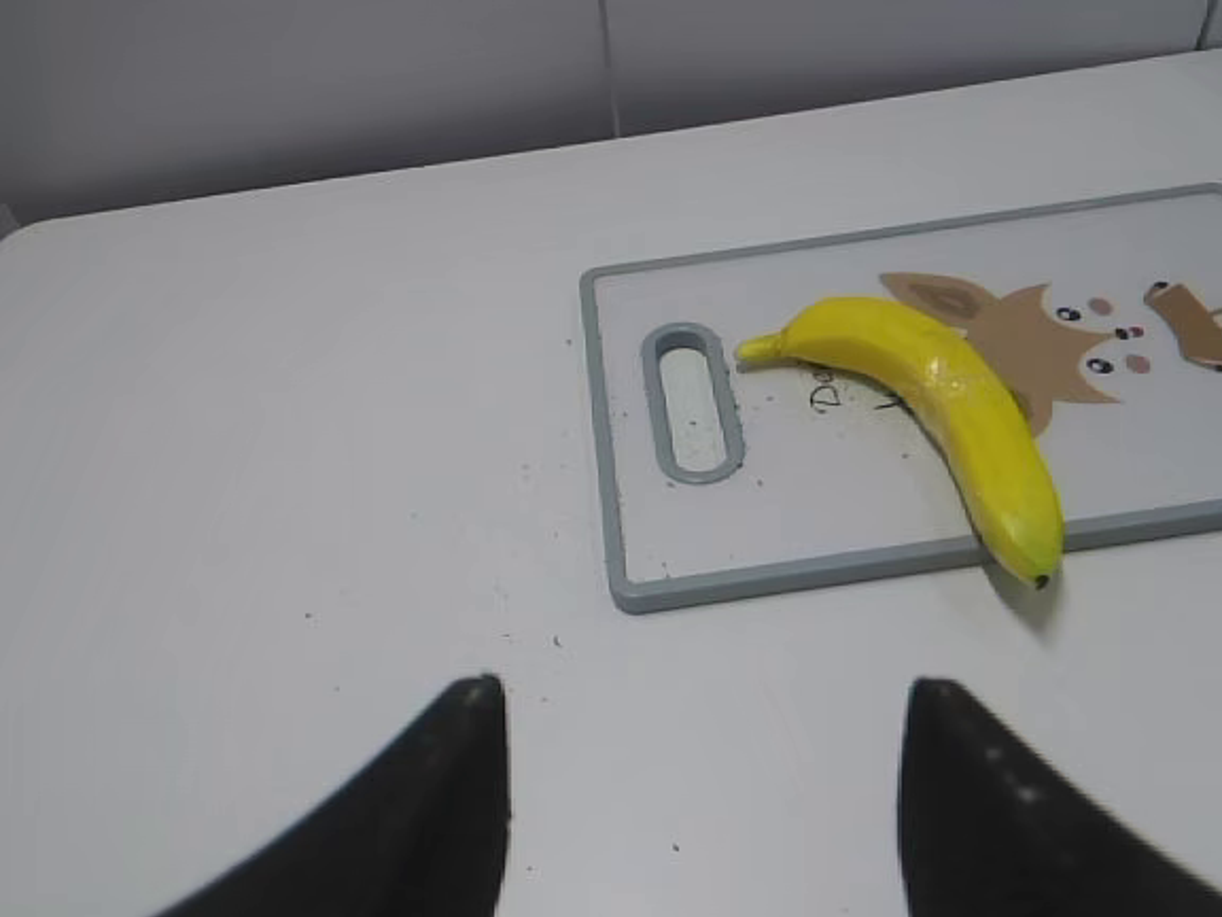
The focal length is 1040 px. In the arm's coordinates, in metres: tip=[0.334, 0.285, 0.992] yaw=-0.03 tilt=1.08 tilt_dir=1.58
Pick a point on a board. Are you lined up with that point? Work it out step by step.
Board: at (764, 521)
Where the gripper would land if it went straight down: below the image
Offset right in the image ≈ 0.013 m
Offset up in the image ≈ 0.226 m
Image right, in the arm's axes = (cos(yaw), sin(yaw)) = (cos(-0.03), sin(-0.03)) = (1.000, -0.030)
Image up, in the arm's axes = (-sin(yaw), cos(yaw)) = (0.030, 1.000)
Move = offset right · image right + offset up · image up = 0.013 · (1.000, -0.030) + 0.226 · (0.030, 1.000) = (0.020, 0.226) m
Target = tip + move = (0.334, 0.285) + (0.020, 0.226) = (0.354, 0.511) m
Distance to move = √(0.020² + 0.226²) = 0.227 m
Lined up (within 0.02 m)? 0.227 ≥ 0.02, so no
